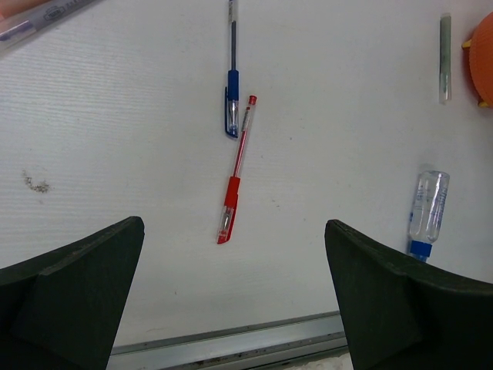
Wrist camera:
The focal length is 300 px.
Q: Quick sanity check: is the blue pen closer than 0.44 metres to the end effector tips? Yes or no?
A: yes
